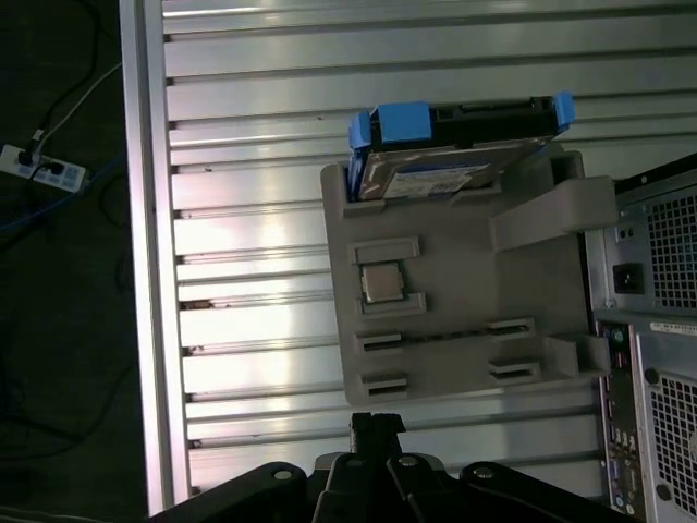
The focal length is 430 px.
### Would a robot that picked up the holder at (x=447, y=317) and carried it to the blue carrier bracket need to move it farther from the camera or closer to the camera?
closer

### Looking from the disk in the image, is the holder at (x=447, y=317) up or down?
down

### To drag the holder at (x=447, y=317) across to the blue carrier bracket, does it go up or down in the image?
up

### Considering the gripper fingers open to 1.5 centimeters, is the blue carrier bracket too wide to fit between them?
yep

